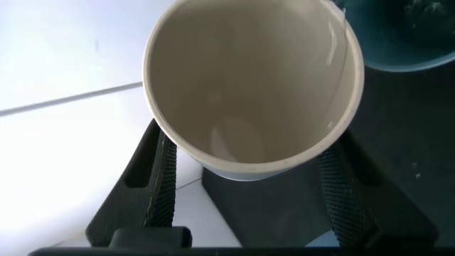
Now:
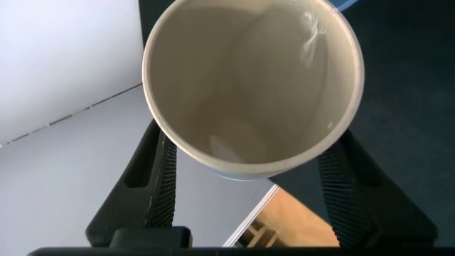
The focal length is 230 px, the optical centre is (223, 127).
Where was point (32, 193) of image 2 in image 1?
out of view
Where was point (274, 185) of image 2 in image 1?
out of view
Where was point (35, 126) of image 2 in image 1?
hidden
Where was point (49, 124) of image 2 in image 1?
hidden
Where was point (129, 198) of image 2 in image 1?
on the gripper
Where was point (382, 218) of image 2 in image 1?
on the gripper
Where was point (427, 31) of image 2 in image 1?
out of view
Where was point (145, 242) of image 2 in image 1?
on the gripper
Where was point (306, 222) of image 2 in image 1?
out of view
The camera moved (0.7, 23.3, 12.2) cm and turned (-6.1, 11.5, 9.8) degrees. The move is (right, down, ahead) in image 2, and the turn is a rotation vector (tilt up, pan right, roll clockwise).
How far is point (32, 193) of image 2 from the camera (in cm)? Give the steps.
In image 1: out of view, so can't triangulate
Depth by eye ~ 38.6 cm
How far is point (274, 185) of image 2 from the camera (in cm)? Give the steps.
In image 1: out of view, so can't triangulate
Depth by eye ~ 43.5 cm
